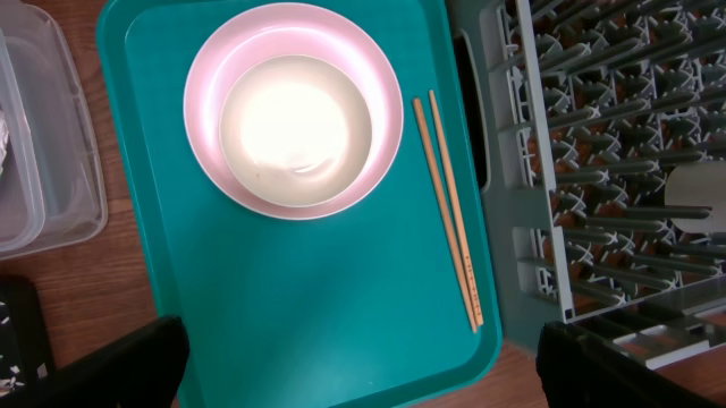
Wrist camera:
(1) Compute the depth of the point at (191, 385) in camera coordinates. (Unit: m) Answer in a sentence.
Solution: It's about 0.320 metres away.
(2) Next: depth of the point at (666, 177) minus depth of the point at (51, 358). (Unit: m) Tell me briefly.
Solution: Just about 0.082 metres.
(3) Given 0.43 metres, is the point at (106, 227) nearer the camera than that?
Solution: yes
